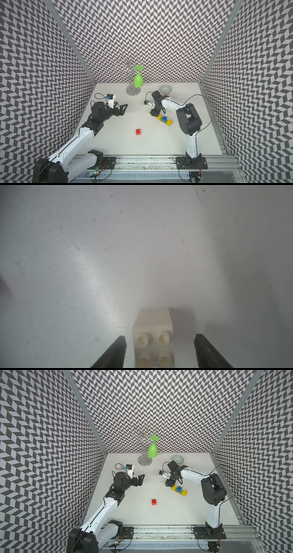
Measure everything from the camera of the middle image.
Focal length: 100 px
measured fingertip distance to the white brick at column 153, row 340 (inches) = 0.6
